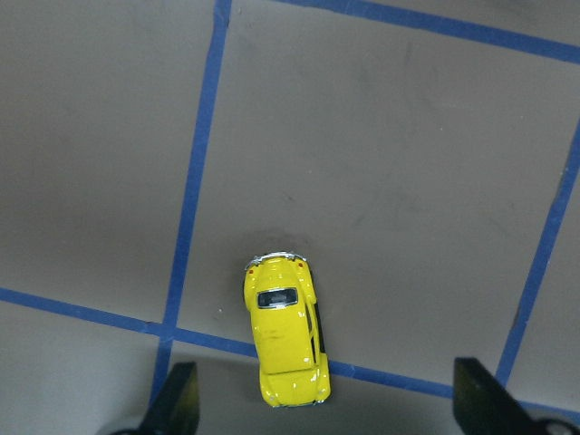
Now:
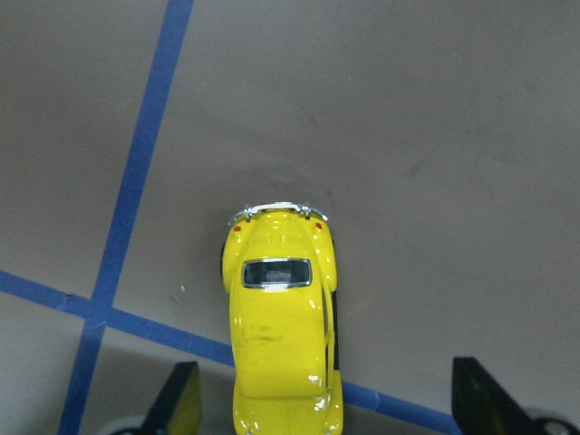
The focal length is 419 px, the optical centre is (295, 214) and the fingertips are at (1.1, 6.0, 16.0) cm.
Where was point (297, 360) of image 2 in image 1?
[294, 349]
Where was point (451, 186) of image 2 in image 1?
[383, 229]
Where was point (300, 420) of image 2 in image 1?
[301, 386]
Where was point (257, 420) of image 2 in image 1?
[276, 389]
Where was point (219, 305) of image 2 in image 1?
[245, 319]
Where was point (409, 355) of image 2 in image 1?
[370, 339]
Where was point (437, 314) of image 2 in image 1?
[385, 311]
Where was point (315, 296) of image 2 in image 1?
[301, 309]
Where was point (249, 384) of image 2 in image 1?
[268, 366]
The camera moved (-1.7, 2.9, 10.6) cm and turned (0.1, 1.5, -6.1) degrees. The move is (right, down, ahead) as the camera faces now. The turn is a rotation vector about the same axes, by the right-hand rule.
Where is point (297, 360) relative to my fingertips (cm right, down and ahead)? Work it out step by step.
Same point in image 1: (294, 349)
Lens distortion: small
Without the rotation = (294, 349) rotated by (-0.1, -1.5, 6.1) degrees = (269, 348)
Disparity in x = 269 - 297 = -28 px
Pixels from centre = 269 - 295 = -26 px
Depth = (focal length × move right - pixels from centre × move ahead) / disparity = (419 × (-1.7) - (-26) × 10.6) / (-28) = (-712.3 - (-275.6)) / (-28) = -436.7 / (-28) = 15.6 cm
Right of the camera = (x - centre x) × depth / focal length = (297 - 295) × 15.6 / 419 = 0.1 cm
Down from the camera = (y - centre y) × depth / focal length = (360 - 214) × 15.6 / 419 = 5.4 cm
From the fingertips = (right, down, depth) - fingertips = (0.1, 5.4, 15.6) - (1.1, 6.0, 16.0) = (-1.0, -0.6, -0.4) cm
Between the fingers? yes
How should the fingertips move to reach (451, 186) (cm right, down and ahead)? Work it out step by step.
Same point in image 1: (383, 229)
Lens distortion: small
Without the rotation = (383, 229) rotated by (-0.1, -1.5, 6.1) degrees = (370, 238)
Disparity in x = 370 - 451 = -81 px
Pixels from centre = 370 - 295 = 75 px
Depth = (focal length × move right - pixels from centre × move ahead) / disparity = (419 × (-1.7) - 75 × 10.6) / (-81) = (-712.3 - 795) / (-81) = -1507.3 / (-81) = 18.6 cm
Right of the camera = (x - centre x) × depth / focal length = (451 - 295) × 18.6 / 419 = 6.9 cm
Down from the camera = (y - centre y) × depth / focal length = (186 - 214) × 18.6 / 419 = -1.2 cm
From the fingertips = (right, down, depth) - fingertips = (6.9, -1.2, 18.6) - (1.1, 6.0, 16.0) = (5.8, -7.2, 2.6) cm
Between the fingers? no
